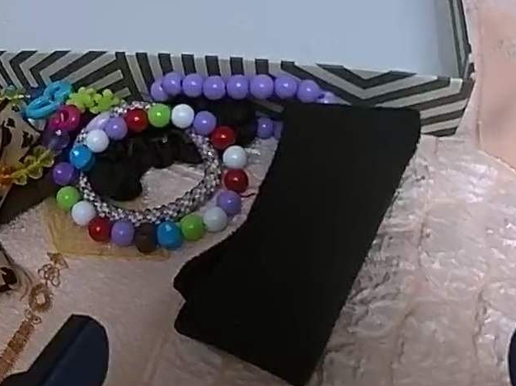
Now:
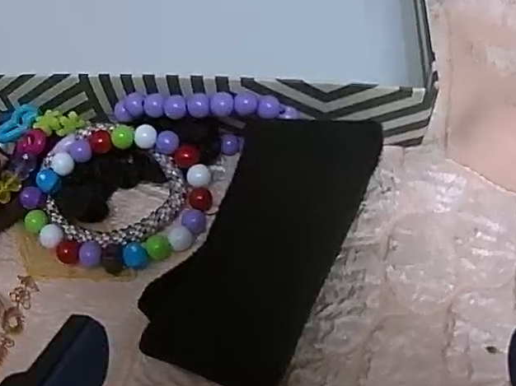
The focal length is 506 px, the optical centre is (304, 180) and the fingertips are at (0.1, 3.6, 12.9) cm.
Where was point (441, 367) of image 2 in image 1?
[471, 354]
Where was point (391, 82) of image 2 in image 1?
[429, 72]
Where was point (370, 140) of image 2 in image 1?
[407, 128]
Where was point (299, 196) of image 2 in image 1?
[338, 179]
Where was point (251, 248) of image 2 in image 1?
[289, 229]
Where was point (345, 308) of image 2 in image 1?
[379, 293]
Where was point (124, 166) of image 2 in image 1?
[158, 146]
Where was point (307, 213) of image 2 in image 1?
[343, 198]
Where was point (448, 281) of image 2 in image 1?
[479, 269]
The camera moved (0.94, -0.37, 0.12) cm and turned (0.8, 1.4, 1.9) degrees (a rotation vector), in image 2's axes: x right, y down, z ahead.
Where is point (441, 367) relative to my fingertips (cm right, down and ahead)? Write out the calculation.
In image 1: (471, 354)
Lens distortion: too large to triangulate
Estimated depth ≈ 16.0 cm
Right of the camera ≈ 4.7 cm
Down from the camera ≈ 6.4 cm
From the fingertips = (right, down, depth) - fingertips = (4.7, 6.4, 16.0) - (0.1, 3.6, 12.9) = (4.6, 2.8, 3.1) cm
Would closing now pinch that exact spot? no
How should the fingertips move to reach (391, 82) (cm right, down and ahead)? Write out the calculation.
In image 1: (429, 72)
Lens distortion: too large to triangulate
Estimated depth ≈ 24.7 cm
Right of the camera ≈ 4.4 cm
Down from the camera ≈ -4.9 cm
From the fingertips = (right, down, depth) - fingertips = (4.4, -4.9, 24.7) - (0.1, 3.6, 12.9) = (4.3, -8.5, 11.8) cm
Would closing now pinch that exact spot? no
